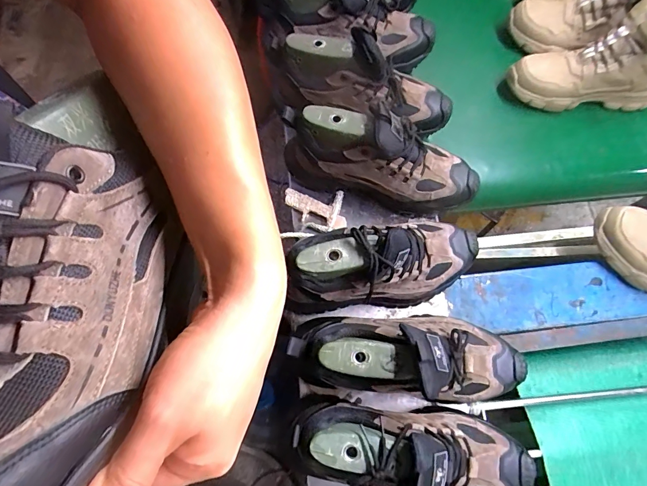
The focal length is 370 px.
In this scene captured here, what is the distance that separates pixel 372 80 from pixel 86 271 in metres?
0.501

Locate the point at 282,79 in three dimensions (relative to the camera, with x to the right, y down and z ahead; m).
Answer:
(-0.067, -0.266, 0.606)

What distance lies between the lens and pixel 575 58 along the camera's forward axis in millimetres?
669

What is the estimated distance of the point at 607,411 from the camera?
581mm

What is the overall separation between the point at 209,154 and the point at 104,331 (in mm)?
107

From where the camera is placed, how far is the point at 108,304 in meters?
0.196

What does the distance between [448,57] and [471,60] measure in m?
0.052

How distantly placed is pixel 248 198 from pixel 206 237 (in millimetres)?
35

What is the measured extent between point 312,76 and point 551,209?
121.5cm

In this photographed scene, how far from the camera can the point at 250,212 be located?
208mm

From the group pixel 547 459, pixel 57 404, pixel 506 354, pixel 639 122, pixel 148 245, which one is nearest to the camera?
pixel 57 404

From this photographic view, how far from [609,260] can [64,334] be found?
2.377ft

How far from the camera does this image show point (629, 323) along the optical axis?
0.590 metres

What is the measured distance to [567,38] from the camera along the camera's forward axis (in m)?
0.740

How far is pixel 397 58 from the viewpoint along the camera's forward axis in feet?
2.258

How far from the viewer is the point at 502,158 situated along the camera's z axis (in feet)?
3.112

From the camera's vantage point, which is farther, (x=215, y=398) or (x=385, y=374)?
(x=385, y=374)

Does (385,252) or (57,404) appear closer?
(57,404)

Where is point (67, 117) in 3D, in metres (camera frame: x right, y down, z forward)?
(-0.150, -0.073, 0.217)

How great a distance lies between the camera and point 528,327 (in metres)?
0.589

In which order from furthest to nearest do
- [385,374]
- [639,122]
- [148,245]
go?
[639,122], [385,374], [148,245]

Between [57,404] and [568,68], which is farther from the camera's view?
[568,68]

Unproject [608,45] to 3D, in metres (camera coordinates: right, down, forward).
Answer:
(0.491, -0.340, 0.642)
